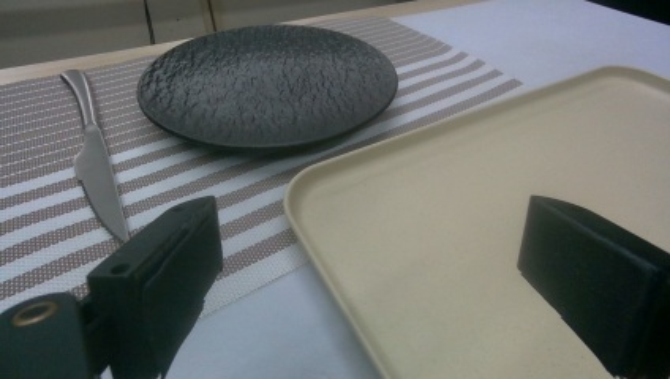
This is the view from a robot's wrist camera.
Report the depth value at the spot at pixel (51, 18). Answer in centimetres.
About 100.7 centimetres.
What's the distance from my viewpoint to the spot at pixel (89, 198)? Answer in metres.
Approximately 0.207 metres.
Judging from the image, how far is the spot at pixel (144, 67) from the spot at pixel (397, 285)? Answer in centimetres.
~31.4 centimetres
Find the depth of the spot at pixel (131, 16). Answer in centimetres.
The depth is 110.4 centimetres.
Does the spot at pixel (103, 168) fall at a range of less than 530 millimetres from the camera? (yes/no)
Yes
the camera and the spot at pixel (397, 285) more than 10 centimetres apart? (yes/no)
Yes
